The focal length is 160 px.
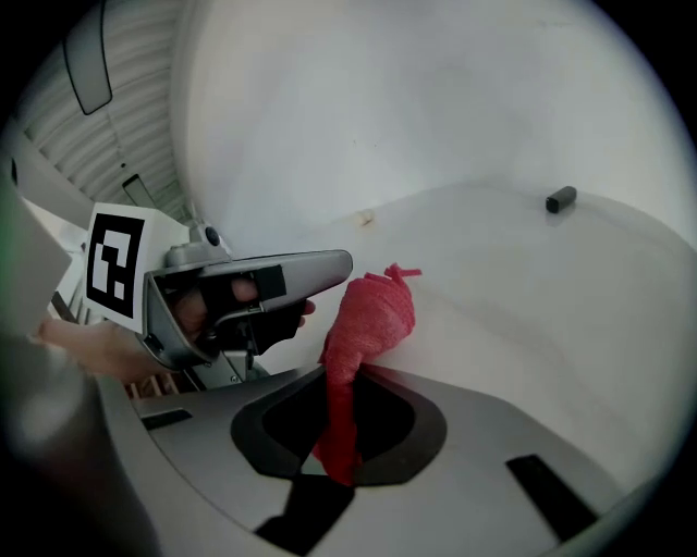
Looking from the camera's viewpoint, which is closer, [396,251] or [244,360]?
[244,360]

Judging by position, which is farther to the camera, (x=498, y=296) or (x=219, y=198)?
(x=219, y=198)

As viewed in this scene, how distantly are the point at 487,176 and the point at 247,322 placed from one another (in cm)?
52.3

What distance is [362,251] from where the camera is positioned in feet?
1.11

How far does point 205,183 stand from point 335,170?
1081 mm

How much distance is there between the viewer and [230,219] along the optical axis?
991 mm

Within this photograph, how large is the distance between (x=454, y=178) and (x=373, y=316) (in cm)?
44.0

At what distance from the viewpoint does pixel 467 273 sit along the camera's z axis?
160 mm

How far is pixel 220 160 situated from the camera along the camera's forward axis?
779 mm

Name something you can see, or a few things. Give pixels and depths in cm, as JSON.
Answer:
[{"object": "cloth", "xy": [370, 314], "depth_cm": 10.2}]

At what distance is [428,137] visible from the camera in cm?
29.5

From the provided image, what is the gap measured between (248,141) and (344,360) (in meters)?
0.99

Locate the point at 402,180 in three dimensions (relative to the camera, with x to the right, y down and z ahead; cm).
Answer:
(15.8, -28.8, 41.2)

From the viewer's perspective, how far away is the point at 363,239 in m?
0.38

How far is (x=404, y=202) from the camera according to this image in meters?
0.41

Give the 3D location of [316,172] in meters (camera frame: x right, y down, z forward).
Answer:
(-0.115, -0.410, 0.549)

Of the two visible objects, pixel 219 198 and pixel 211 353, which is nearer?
pixel 211 353

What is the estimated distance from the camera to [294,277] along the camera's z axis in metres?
0.11
